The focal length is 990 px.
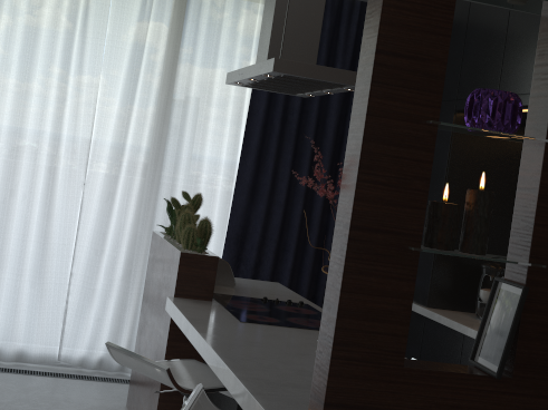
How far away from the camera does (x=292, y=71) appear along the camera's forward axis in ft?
13.7

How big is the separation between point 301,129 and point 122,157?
1.16 metres

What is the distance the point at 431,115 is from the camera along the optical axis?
2.25 meters

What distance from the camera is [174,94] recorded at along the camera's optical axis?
20.1 feet

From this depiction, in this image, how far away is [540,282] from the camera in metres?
2.35

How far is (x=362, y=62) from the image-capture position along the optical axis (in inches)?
90.3

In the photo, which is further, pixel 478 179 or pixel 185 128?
pixel 185 128

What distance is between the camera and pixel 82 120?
19.7 feet

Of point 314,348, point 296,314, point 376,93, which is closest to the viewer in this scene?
point 376,93

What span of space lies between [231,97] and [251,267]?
3.56ft

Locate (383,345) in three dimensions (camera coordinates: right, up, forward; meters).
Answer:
(0.25, -0.32, 2.26)

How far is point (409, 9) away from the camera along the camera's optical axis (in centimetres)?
222

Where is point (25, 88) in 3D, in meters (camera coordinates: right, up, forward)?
(-1.49, 0.70, 5.86)

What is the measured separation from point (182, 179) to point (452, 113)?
1767 mm

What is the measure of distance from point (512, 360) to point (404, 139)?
1.93 ft

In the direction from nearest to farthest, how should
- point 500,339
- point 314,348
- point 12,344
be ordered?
point 500,339 → point 314,348 → point 12,344

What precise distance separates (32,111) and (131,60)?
2.20 ft

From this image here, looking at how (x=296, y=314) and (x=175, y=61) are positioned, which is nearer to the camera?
(x=296, y=314)

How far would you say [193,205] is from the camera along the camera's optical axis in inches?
195

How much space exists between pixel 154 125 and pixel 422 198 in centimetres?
403

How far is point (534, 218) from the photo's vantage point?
234 centimetres

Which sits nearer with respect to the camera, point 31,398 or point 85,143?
point 31,398

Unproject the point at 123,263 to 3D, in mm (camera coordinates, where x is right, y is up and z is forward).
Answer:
(-936, -361, 6153)
